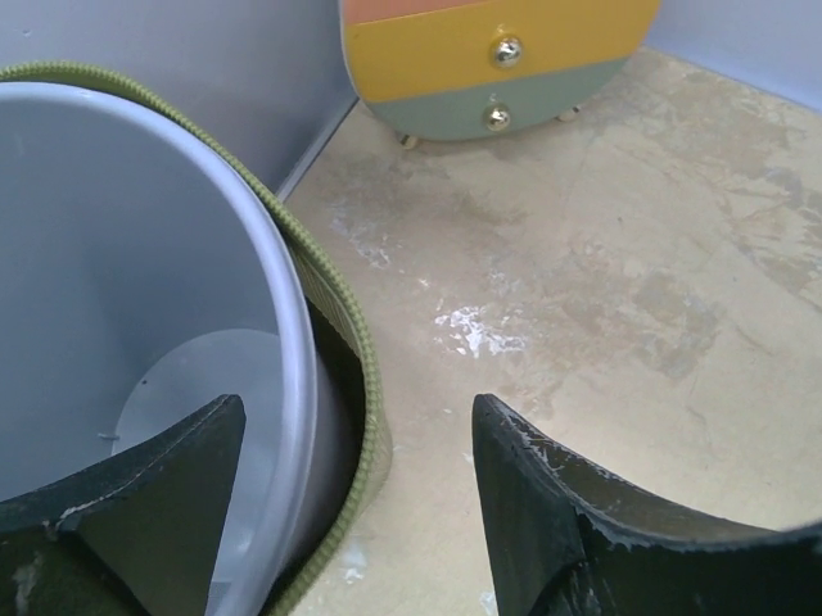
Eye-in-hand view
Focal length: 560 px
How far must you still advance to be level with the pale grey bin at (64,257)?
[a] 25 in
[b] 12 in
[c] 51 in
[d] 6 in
[d]
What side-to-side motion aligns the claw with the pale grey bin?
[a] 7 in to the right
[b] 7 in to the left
[b]
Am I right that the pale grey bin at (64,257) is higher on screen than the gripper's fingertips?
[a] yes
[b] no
[a]
